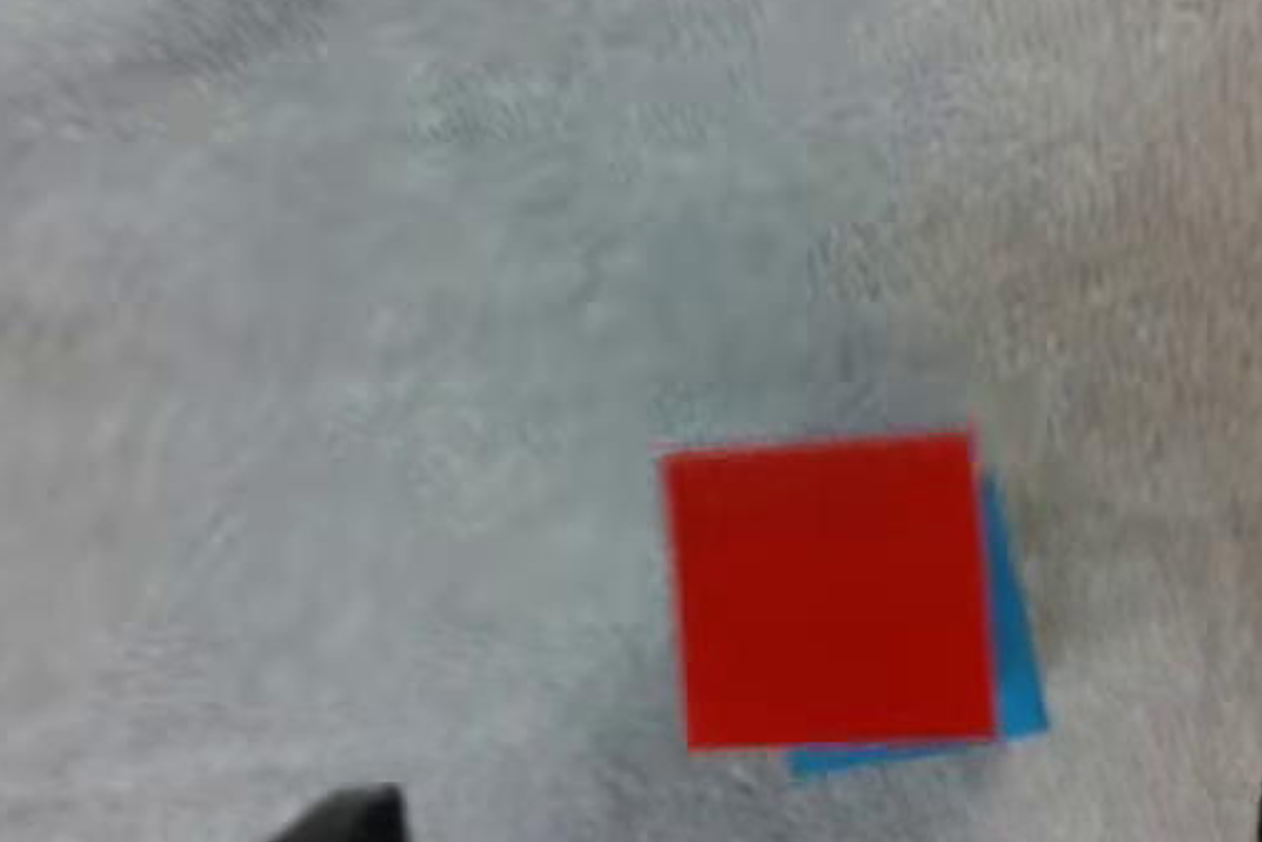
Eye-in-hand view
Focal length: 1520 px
<question>What depth does the camera see the blue cube at (1020, 655) at? Reply in plain English.</question>
<answer>22.0 cm, roughly.</answer>
<question>Give me the range from the camera to the red cube at (828, 590). Reply in plain English.</question>
<answer>Roughly 18.0 cm from the viewpoint.</answer>
<question>How far is the blue cube at (1020, 655) to the red cube at (828, 590)? Reply in plain English.</question>
<answer>5.2 cm</answer>
